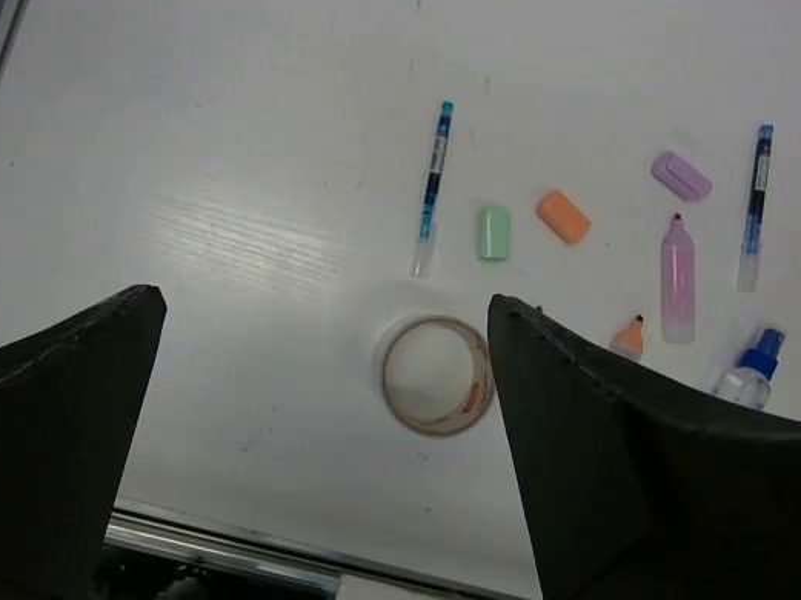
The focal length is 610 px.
[request] In order to align with the beige tape roll, should the arm translate left or right?
[reply] right
[request] Give the lateral move that would center the gripper on the small green eraser. [centimeters] A rough figure will do. Write numbers in words.
[reply] right twelve centimetres
